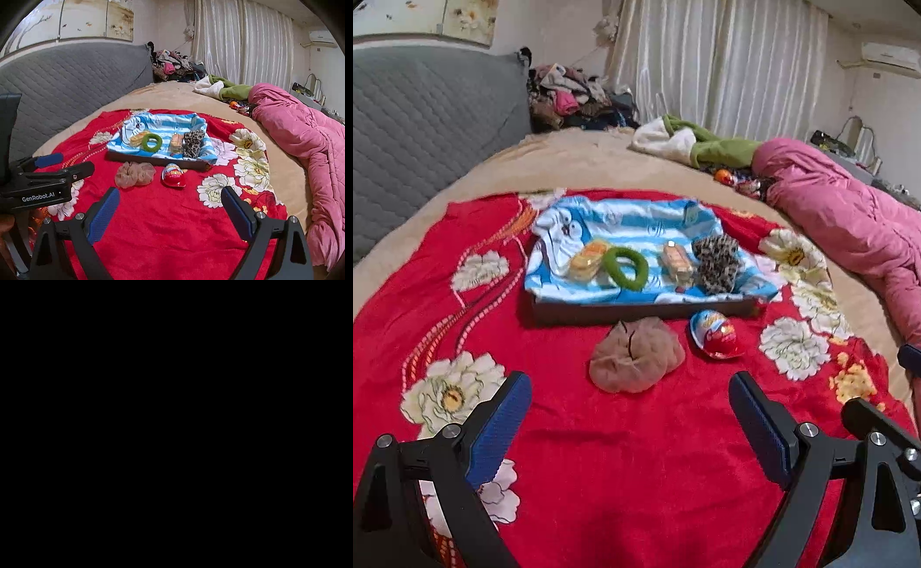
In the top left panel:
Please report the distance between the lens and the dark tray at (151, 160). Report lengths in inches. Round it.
15 in.
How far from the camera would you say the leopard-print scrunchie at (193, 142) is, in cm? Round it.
39 cm.
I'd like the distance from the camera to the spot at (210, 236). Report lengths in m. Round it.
0.21 m.
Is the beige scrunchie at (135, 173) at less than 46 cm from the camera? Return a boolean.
True
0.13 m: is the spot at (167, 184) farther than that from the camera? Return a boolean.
True
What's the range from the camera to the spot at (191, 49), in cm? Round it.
207 cm.
